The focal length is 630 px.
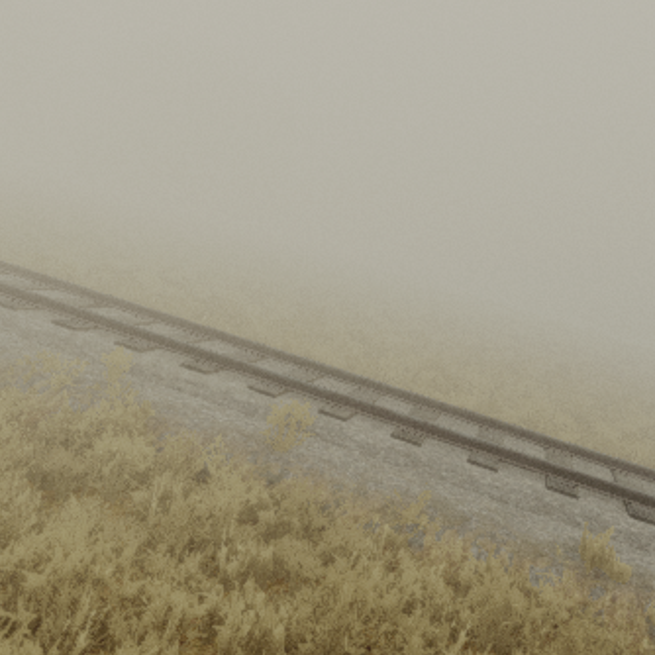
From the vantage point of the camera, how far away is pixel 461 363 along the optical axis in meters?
18.3

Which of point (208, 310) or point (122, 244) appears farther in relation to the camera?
point (122, 244)

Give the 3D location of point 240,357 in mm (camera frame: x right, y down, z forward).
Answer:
(-1327, 417, 10973)

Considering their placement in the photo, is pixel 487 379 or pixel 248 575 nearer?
pixel 248 575

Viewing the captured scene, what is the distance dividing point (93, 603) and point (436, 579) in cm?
284

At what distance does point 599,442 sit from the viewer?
12.5 m

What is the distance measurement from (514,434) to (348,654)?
566cm

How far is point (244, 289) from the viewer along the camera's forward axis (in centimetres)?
2067

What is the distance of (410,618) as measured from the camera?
18.0ft

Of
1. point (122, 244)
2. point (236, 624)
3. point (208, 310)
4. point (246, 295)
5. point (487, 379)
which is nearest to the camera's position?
point (236, 624)

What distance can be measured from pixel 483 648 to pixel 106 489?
3868mm

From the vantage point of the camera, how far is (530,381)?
1744 cm

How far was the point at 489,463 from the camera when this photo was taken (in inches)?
336

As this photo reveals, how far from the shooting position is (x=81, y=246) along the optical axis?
20.3 meters

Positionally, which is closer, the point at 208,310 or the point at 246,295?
the point at 208,310

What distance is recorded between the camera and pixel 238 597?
5.41 m

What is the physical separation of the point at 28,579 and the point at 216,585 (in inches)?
56.2

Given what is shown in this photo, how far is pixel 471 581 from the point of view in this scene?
21.1 feet

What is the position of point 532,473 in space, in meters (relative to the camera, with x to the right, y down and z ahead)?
(2.88, 1.99, 8.74)

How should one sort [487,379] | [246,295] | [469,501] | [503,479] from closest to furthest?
1. [469,501]
2. [503,479]
3. [487,379]
4. [246,295]

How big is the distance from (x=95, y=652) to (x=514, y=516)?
4462 mm

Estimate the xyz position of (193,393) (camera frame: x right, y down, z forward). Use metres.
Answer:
(-1.70, 0.80, 9.17)
